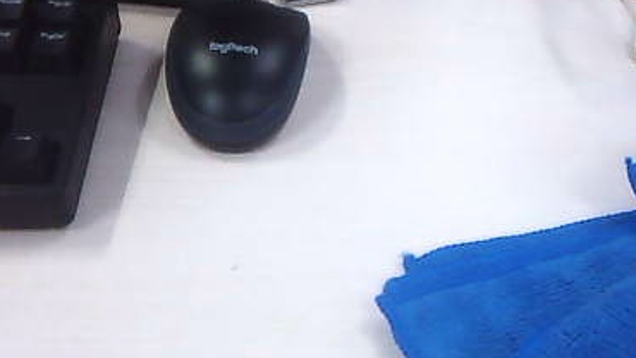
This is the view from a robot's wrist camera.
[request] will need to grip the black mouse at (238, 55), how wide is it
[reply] ~5.7 centimetres
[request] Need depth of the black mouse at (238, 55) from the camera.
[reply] ~32.4 centimetres
